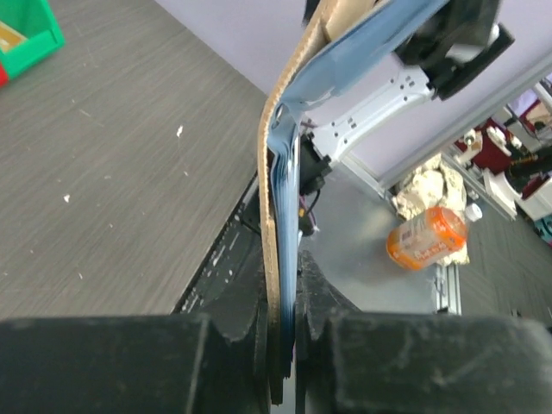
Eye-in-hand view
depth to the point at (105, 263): 18.4 inches
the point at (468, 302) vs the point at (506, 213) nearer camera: the point at (506, 213)
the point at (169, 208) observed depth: 22.1 inches
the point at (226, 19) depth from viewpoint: 31.9 inches
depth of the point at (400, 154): 35.3 inches
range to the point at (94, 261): 18.1 inches
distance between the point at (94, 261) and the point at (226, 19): 23.6 inches
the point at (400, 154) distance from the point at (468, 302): 84.3 inches
